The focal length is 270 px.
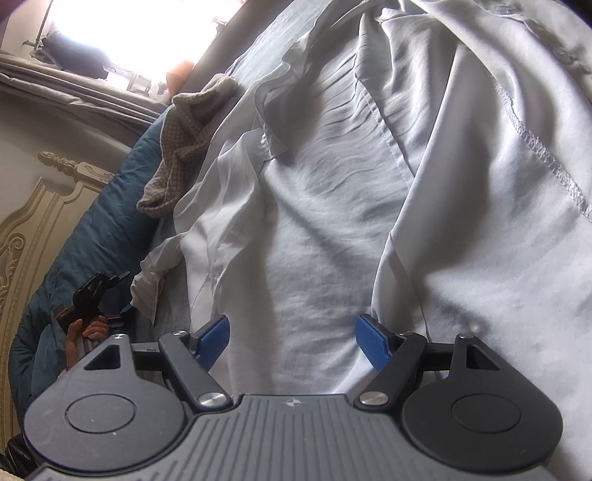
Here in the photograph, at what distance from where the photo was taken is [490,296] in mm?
89

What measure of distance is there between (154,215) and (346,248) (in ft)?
1.846

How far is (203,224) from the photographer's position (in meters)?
0.332

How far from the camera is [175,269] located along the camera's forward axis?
17.80 inches

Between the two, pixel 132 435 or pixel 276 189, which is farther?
pixel 276 189

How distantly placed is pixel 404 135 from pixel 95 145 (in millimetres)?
1883

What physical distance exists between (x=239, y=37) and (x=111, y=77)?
1143 millimetres

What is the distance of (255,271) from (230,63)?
1.624 meters

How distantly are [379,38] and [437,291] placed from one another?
245 millimetres

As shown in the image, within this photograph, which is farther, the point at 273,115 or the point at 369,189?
the point at 273,115

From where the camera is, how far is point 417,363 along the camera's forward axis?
0.072 meters

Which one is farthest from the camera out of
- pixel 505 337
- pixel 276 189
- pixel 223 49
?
pixel 223 49

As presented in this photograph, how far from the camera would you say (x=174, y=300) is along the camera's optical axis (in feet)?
1.343

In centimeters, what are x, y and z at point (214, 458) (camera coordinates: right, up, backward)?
(-1.4, -3.6, -3.7)

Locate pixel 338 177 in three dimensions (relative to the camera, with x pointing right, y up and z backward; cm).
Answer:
(3.1, 5.3, -18.5)

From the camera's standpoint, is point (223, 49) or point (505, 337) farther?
point (223, 49)

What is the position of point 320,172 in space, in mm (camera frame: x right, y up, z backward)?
(20, 62, -201)

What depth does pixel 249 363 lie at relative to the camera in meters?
0.200

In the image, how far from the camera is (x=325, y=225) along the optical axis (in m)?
0.184

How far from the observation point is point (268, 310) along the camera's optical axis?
0.669ft

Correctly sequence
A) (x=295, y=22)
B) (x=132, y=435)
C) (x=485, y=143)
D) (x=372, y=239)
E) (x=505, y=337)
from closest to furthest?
1. (x=132, y=435)
2. (x=505, y=337)
3. (x=485, y=143)
4. (x=372, y=239)
5. (x=295, y=22)

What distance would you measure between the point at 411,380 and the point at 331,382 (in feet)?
0.274

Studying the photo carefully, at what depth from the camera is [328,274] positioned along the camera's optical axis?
167 mm
